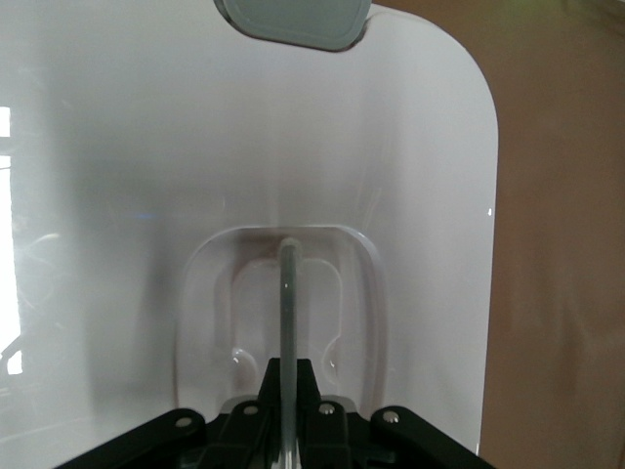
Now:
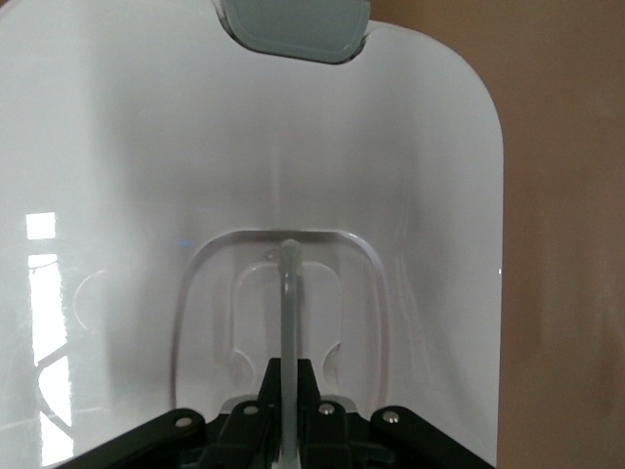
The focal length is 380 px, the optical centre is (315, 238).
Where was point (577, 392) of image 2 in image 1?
[542, 370]
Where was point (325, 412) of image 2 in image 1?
on the gripper
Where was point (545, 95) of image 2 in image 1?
[505, 115]
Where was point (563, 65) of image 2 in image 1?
[520, 93]
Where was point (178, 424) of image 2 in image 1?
on the gripper
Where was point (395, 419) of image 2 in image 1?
on the gripper
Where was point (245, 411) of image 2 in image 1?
on the gripper
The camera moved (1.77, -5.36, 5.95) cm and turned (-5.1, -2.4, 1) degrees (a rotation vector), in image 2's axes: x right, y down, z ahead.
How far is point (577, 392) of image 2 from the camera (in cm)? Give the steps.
Match in image 1: (542, 370)
Lens distortion: small
Without the rotation = (542, 370) rotated by (5.1, 2.4, -1) degrees = (560, 332)
Shift in y = 332 - 392 = -60 px
Pixels from centre = 332 - 238 = 94 px
Depth = (focal length · move down - pixels from centre · move ahead) / shift = (380 · (-5.36) - 94 · 5.95) / (-60) = (-2036.8 - 559.3) / (-60) = -2596.1 / (-60) = 43.3 cm
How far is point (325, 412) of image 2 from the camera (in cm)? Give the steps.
Match in image 1: it moves with the camera, so can't triangulate
Depth by eye ≈ 11.5 cm
